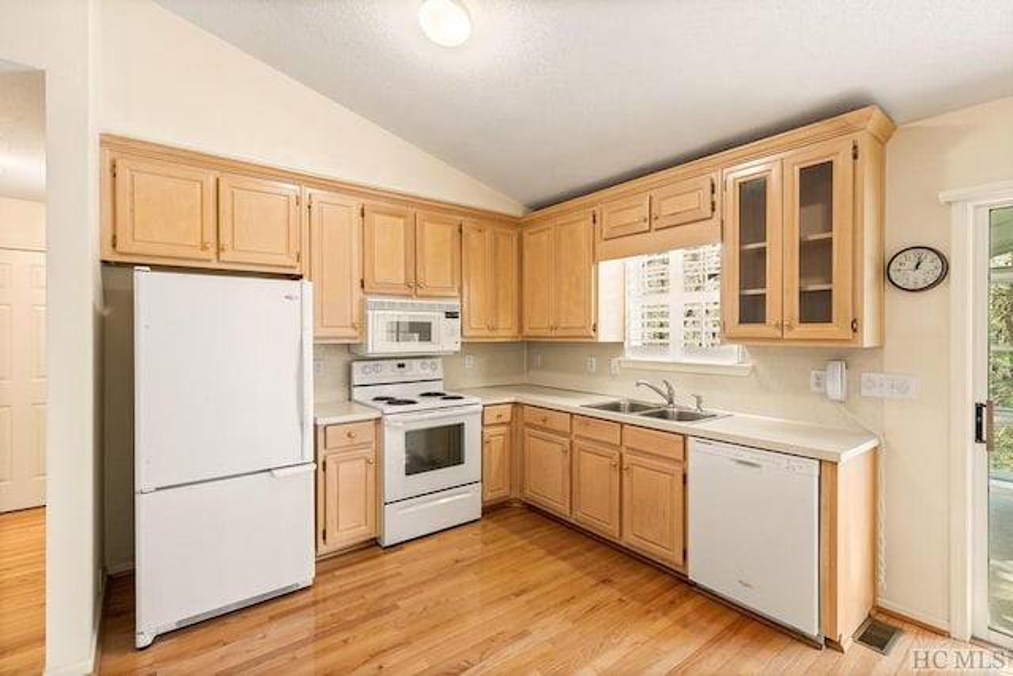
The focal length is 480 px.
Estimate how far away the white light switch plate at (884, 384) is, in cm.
232.6
